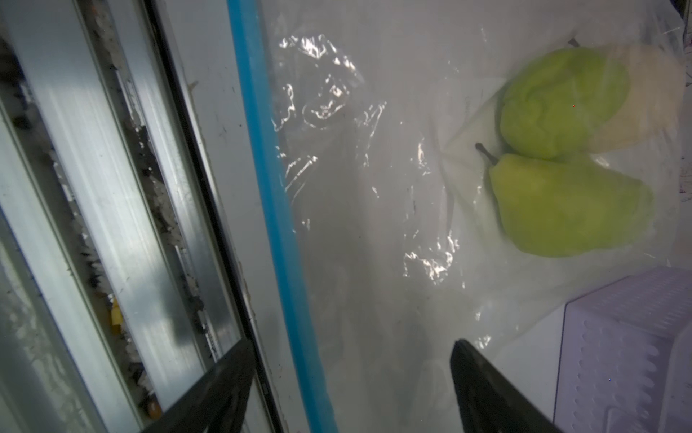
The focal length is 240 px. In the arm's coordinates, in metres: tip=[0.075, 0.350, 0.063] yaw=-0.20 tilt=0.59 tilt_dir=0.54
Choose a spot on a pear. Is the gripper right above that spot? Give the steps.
Pear: at (573, 206)
Going straight down, the gripper lands at: (305, 297)
Error right in the image ≈ 0.172 m
Error up in the image ≈ 0.051 m
Image right, in the arm's axes = (cos(yaw), sin(yaw)) = (cos(-0.20), sin(-0.20)) = (0.980, -0.199)
Image up, in the arm's axes = (-sin(yaw), cos(yaw)) = (0.199, 0.980)
Move = error right × image right + error up × image up = 0.172 × (0.980, -0.199) + 0.051 × (0.199, 0.980) = (0.179, 0.016) m
Goal = tip + move = (0.075, 0.350) + (0.179, 0.016) = (0.254, 0.366) m
Distance to move = √(0.179² + 0.016²) = 0.180 m
Lined up (within 0.02 m)? 0.180 ≥ 0.02, so no
